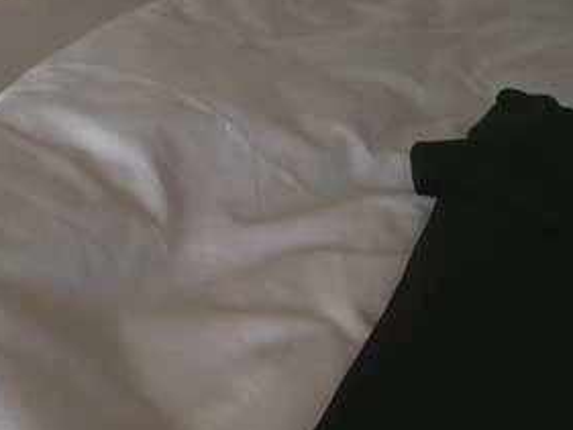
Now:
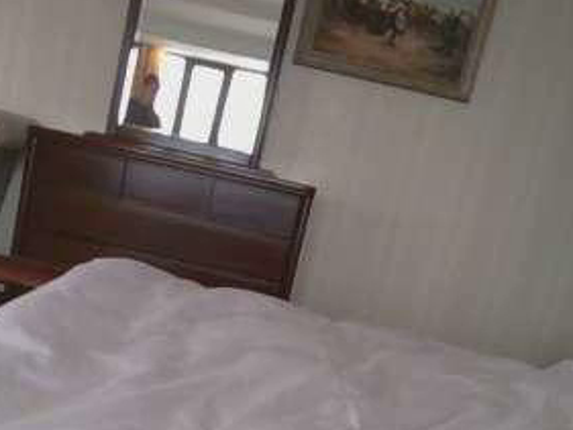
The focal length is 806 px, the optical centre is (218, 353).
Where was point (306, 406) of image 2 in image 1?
[567, 63]
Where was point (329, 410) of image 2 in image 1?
out of view
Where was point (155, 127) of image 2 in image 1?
out of view
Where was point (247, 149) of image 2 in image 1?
out of view
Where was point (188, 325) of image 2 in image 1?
out of view
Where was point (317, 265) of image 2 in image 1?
out of view
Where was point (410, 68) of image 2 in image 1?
out of view
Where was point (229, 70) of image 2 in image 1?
out of view
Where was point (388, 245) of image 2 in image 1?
out of view
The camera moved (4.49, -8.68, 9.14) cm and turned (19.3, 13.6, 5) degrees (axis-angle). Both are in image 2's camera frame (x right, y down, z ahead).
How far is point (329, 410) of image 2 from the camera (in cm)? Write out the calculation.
Match in image 1: out of view, so can't triangulate
Depth by eye: about 97.2 cm
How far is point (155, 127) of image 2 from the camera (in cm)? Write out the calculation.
Match in image 1: out of view, so can't triangulate
Depth by eye: about 354.1 cm
